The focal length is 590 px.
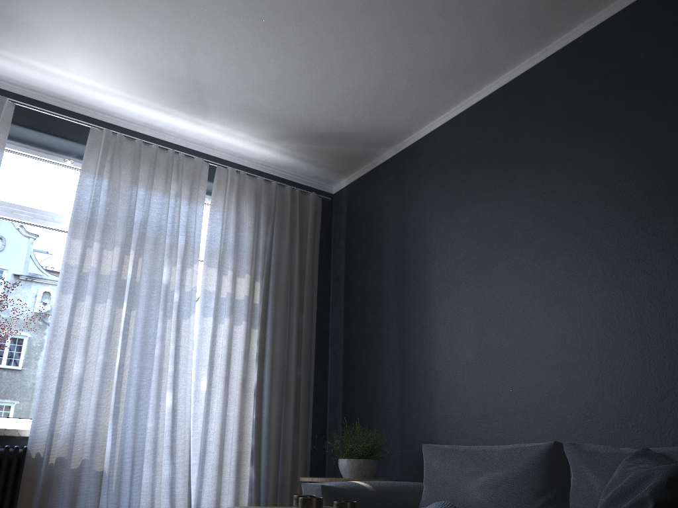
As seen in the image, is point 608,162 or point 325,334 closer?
point 608,162

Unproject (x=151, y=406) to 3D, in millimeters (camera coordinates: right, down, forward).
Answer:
(-1156, 882, 3615)

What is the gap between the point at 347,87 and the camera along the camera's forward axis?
381 centimetres

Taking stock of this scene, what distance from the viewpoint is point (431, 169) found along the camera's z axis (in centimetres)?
410

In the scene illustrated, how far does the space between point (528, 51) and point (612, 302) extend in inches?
62.9

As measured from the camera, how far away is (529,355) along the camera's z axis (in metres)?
3.09

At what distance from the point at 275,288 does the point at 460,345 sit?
151cm

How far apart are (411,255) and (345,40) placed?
1.49 m

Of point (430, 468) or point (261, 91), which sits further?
point (261, 91)

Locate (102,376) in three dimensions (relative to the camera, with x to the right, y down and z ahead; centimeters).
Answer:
(-141, 68, 351)

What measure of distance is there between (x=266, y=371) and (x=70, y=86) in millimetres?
2311

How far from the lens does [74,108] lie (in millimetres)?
4034

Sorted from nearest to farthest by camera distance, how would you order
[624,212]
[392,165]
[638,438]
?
1. [638,438]
2. [624,212]
3. [392,165]

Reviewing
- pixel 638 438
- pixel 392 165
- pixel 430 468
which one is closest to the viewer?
pixel 638 438

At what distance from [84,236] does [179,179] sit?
30.8 inches

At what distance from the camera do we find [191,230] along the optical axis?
13.3 ft

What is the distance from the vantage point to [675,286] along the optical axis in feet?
8.32

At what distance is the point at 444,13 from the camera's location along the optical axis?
10.4 feet

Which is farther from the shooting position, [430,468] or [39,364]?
[39,364]

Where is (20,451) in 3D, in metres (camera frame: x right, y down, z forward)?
(-1.76, 1.04, 3.24)

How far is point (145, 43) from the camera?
345cm

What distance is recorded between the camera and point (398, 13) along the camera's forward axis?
125 inches

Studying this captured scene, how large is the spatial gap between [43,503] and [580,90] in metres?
3.64
